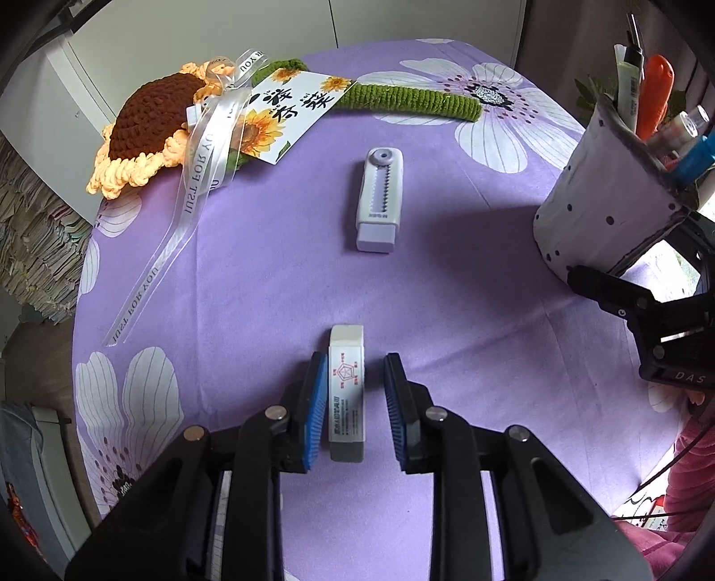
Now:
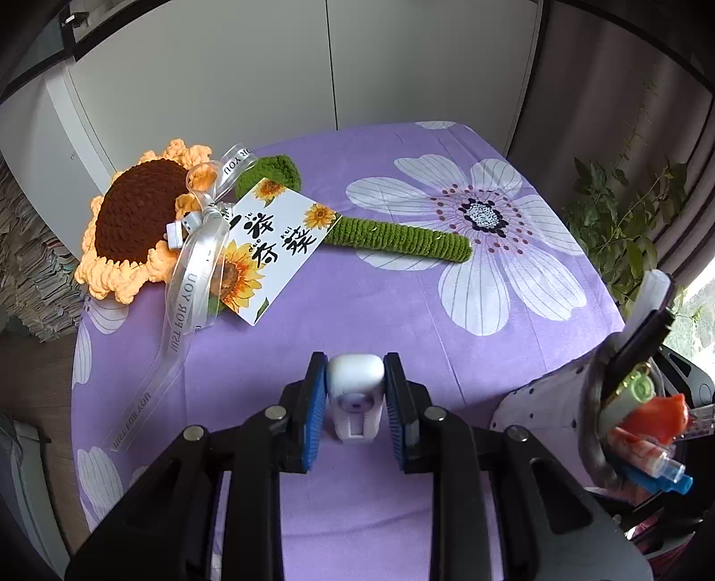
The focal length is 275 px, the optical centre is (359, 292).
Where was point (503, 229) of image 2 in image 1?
[509, 106]
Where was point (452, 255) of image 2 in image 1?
[463, 112]
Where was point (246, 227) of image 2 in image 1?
[265, 99]
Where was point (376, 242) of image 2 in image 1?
[391, 101]
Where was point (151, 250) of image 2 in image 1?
[168, 139]
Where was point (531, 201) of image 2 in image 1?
[533, 92]
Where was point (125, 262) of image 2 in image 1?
[141, 154]
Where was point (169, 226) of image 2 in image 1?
[189, 109]
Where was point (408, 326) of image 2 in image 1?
[431, 160]
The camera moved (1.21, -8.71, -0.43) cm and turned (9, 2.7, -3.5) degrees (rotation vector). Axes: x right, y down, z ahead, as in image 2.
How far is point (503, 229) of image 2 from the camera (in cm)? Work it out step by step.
Match in image 1: (509, 106)
Lens distortion: too large to triangulate
Depth by eye ≈ 24.5 cm
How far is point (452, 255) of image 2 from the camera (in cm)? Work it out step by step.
Match in image 1: (463, 112)
Lens distortion: too large to triangulate
Depth by eye ≈ 21.4 cm
